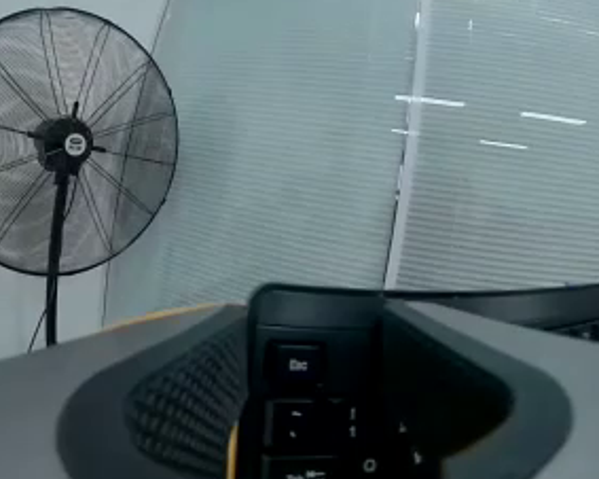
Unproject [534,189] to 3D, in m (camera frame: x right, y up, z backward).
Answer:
(0.670, 0.112, -0.778)

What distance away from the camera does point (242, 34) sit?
92.9 centimetres

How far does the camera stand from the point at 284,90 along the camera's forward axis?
920 mm

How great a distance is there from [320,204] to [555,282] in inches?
28.84

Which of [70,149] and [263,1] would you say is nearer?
[70,149]

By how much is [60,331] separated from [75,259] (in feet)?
1.273

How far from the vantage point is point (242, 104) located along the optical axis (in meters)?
0.960

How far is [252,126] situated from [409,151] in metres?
0.492

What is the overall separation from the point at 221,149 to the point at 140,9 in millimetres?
711

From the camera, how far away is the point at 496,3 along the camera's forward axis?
2.325 ft

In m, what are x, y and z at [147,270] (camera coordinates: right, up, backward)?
(-0.543, -0.125, -1.119)

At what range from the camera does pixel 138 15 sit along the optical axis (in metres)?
0.984

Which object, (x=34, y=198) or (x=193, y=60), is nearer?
(x=34, y=198)

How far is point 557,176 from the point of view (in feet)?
2.470

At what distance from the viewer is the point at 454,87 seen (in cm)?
79.7

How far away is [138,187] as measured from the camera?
86.6 centimetres
